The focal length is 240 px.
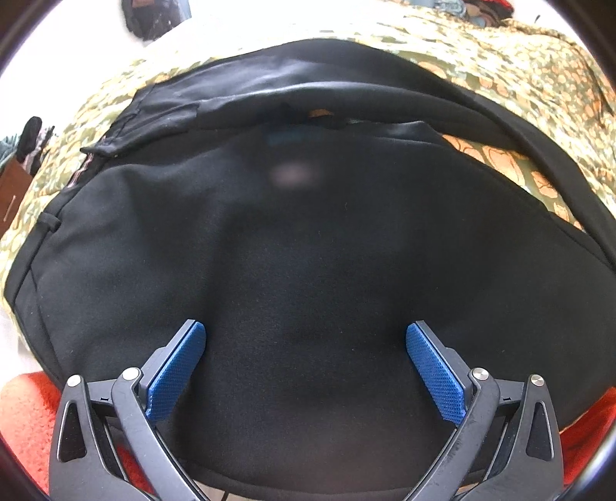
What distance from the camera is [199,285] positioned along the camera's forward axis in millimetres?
106

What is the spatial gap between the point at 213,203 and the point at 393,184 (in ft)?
0.321

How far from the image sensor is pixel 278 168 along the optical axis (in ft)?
0.405

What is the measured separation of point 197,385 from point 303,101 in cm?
17.1

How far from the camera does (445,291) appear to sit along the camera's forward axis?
0.096 meters

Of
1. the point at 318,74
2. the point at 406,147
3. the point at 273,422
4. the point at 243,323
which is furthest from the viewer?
the point at 318,74

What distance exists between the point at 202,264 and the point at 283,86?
16.3cm

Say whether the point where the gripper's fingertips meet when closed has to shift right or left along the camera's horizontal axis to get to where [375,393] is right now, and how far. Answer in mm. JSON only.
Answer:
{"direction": "right", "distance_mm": 30}

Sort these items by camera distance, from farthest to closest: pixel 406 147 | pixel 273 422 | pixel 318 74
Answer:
pixel 318 74
pixel 406 147
pixel 273 422

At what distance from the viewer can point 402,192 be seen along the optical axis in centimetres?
11.5

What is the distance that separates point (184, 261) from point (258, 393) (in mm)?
73

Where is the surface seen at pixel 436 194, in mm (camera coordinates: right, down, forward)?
(73, -34, 114)

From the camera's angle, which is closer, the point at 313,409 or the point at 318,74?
the point at 313,409

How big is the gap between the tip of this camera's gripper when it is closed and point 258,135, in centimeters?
11.3

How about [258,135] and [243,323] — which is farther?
[258,135]

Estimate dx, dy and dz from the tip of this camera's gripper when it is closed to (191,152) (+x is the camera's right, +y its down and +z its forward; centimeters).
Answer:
(-7.6, -10.4, 0.5)

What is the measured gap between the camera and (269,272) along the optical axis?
0.352 ft

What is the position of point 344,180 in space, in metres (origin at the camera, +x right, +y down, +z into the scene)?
(0.021, -0.039, 0.120)

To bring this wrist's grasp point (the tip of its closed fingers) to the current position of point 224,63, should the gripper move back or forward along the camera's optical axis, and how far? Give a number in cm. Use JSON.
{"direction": "forward", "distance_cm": 8.5}

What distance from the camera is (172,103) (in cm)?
16.4

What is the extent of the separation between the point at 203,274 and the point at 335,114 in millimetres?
128

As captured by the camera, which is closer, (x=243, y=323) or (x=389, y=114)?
(x=243, y=323)

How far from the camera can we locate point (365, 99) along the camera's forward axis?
0.447 feet

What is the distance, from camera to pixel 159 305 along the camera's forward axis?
4.04 inches

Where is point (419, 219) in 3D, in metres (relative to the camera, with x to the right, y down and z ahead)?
(0.059, -0.018, 0.110)

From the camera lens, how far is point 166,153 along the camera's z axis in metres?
0.137

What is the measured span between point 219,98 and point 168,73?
26.2cm
